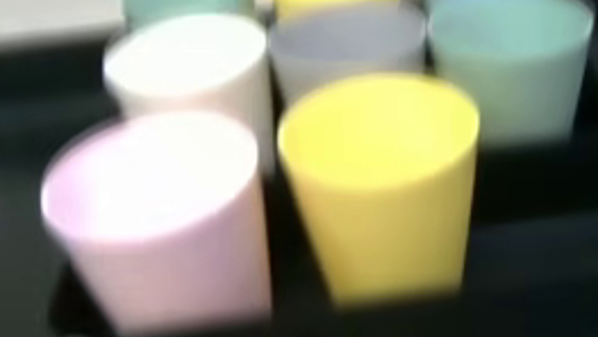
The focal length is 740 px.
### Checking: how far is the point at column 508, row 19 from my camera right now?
38 cm.

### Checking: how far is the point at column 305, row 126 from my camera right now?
30 cm.

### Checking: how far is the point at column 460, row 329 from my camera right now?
28 cm.

